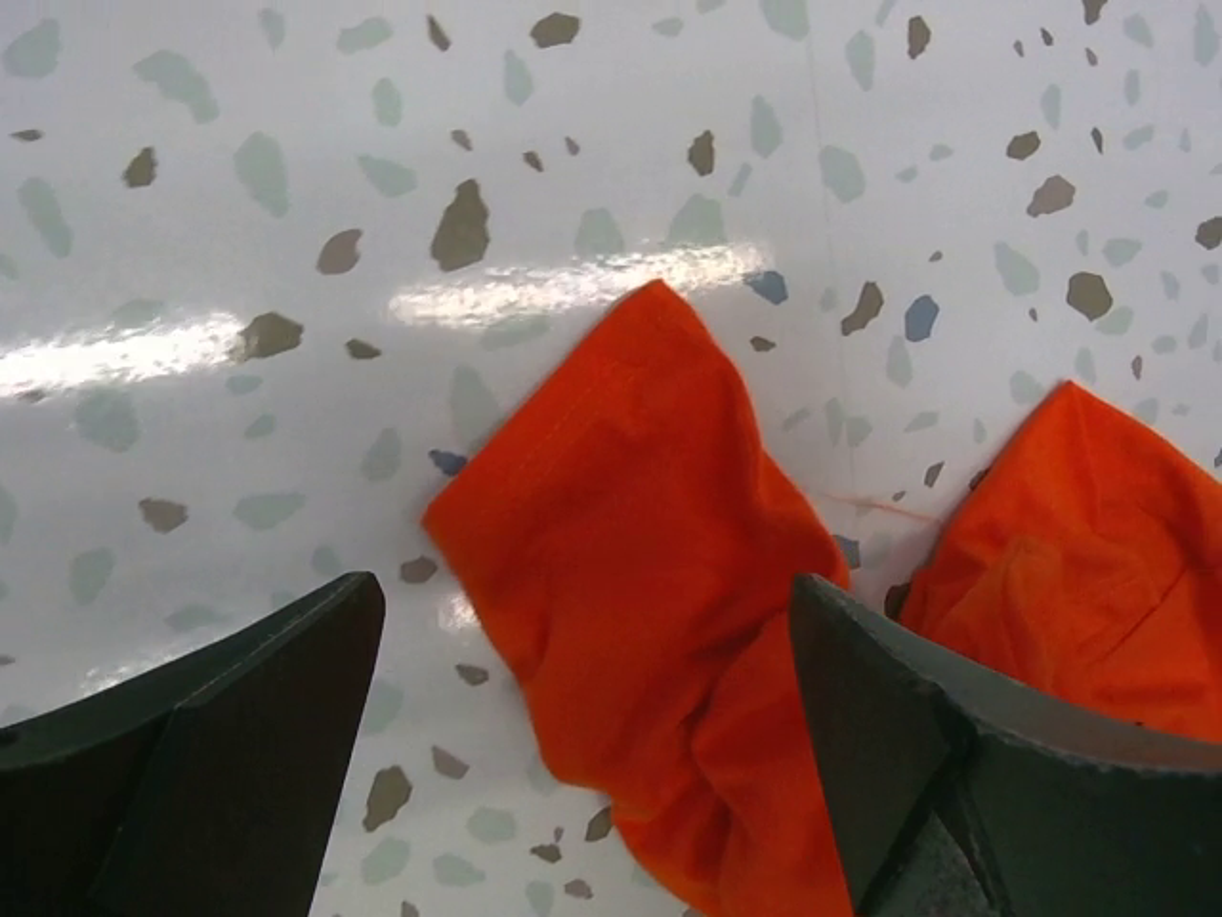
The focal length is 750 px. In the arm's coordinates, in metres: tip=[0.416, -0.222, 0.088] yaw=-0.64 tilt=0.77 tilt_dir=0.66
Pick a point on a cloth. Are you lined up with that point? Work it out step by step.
Cloth: at (625, 535)
Going straight down, the gripper lands at: (535, 530)
Gap right in the picture ≈ 0.025 m
Gap up in the picture ≈ -0.002 m
Picture right, in the arm's axes = (cos(yaw), sin(yaw)) = (cos(-0.64), sin(-0.64)) = (0.802, -0.597)
Picture up, in the arm's axes = (-sin(yaw), cos(yaw)) = (0.597, 0.802)
Move = gap right * picture right + gap up * picture up = 0.025 * (0.802, -0.597) + (-0.002) * (0.597, 0.802) = (0.019, -0.017) m
New position = tip + move = (0.416, -0.222) + (0.019, -0.017) = (0.435, -0.239) m
Distance to move = sqrt(0.019^2 + (-0.017)^2) = 0.025 m
Lined up (within 0.02 m)? 0.025 >= 0.02, so no
